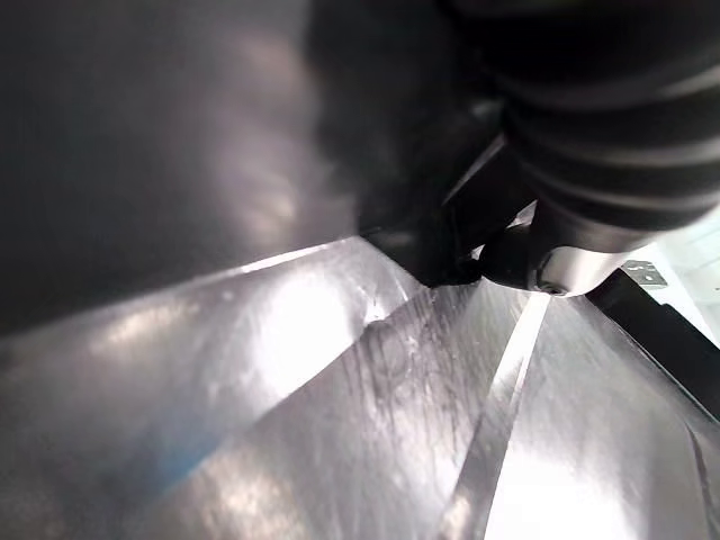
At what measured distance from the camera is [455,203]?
10.2 centimetres

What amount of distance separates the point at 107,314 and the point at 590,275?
0.096m

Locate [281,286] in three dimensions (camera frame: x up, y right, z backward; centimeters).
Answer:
(-0.1, -2.1, -8.2)

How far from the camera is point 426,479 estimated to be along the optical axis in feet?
0.247

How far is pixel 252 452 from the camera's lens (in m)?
0.060

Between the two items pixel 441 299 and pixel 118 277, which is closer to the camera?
pixel 118 277

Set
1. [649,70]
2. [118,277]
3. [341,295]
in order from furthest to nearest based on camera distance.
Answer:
[341,295] > [118,277] > [649,70]

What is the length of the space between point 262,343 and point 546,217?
6.7 cm

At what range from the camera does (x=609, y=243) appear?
66mm

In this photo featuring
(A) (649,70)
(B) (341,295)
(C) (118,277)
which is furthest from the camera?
(B) (341,295)

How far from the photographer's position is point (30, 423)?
0.049m

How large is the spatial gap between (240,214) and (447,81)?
0.161 feet

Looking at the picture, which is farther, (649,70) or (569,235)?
(569,235)

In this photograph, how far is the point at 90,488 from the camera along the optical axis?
0.049 m

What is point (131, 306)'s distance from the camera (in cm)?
6.4

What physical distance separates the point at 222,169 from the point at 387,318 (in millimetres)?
54

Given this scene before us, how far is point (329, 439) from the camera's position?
68 mm

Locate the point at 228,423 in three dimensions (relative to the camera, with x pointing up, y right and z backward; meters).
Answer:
(-0.025, -0.025, -0.061)

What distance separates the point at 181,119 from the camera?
52 mm

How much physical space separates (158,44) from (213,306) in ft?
0.149

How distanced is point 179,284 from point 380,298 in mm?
49

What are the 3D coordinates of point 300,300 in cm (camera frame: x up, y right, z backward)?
(-0.4, -1.7, -8.2)

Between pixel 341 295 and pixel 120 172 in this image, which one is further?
pixel 341 295
